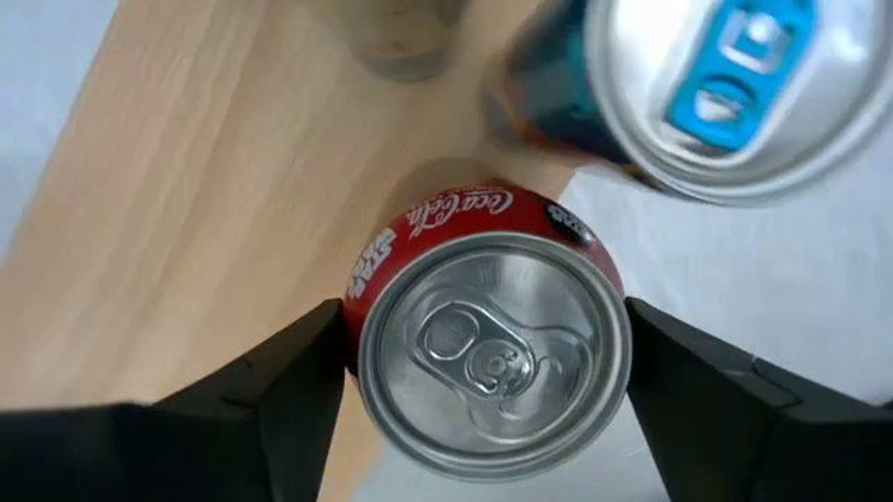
need to line up on the red canned beverage located at (489,322), how much each way
Measure in meters.
Answer:
left: 0.002, up: 0.011
